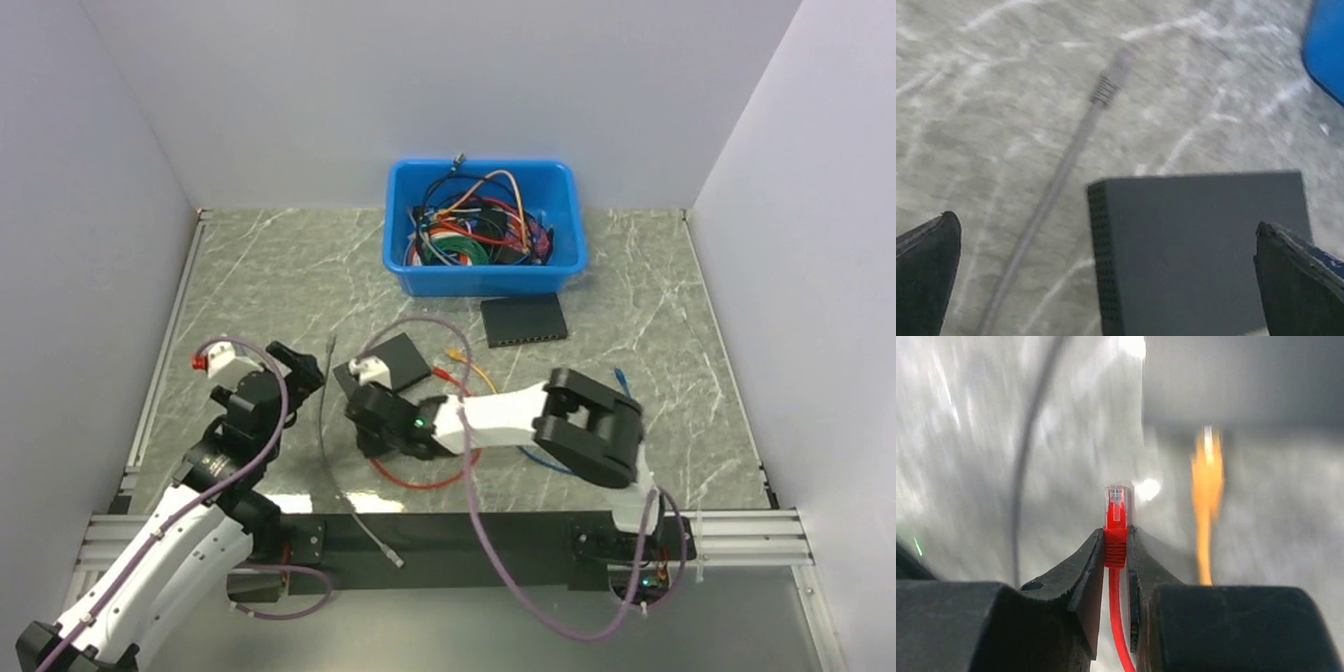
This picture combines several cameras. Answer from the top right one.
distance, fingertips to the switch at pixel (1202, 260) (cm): 17
